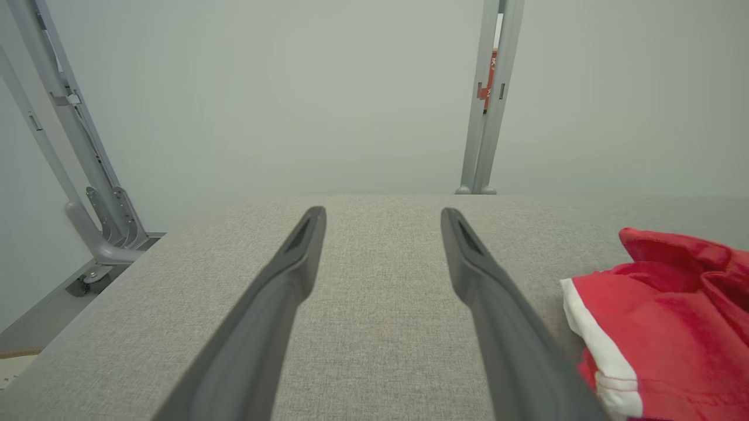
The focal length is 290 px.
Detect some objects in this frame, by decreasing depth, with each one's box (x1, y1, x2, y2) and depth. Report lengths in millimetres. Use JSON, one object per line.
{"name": "gray metal frame", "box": [8, 0, 147, 249], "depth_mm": 863}
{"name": "gray metal frame", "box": [0, 46, 143, 265], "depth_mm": 769}
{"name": "gray metal frame", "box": [471, 0, 524, 194], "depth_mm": 682}
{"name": "gray metal frame", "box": [455, 0, 500, 194], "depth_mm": 581}

